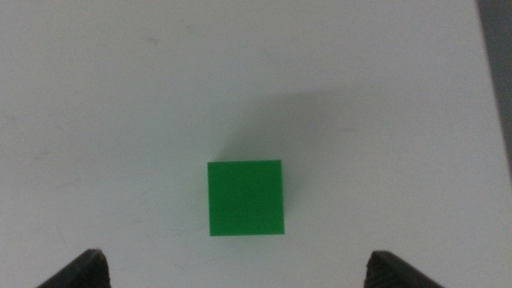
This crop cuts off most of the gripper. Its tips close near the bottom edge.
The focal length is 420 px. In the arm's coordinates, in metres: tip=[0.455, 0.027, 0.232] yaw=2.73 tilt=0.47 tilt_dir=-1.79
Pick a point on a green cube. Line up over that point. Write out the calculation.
Green cube: pixel (244, 198)
Where the gripper would land: (248, 238)
Offset right in the image ≈ -0.001 m
Offset up in the image ≈ 0.028 m
Image right, in the arm's axes = (cos(yaw), sin(yaw)) = (cos(2.73), sin(2.73)) = (-0.916, 0.400)
Image up, in the arm's axes = (-sin(yaw), cos(yaw)) = (-0.400, -0.916)
Move = offset right × image right + offset up × image up = -0.001 × (-0.916, 0.400) + 0.028 × (-0.400, -0.916) = (-0.010, -0.026) m
Goal = tip + move = (0.455, 0.027) + (-0.010, -0.026) = (0.445, 0.001) m
Length of the move = √((-0.010)² + (-0.026)²) = 0.028 m
Lined up to begin with (within 0.02 m)? 0.028 ≥ 0.02, so no
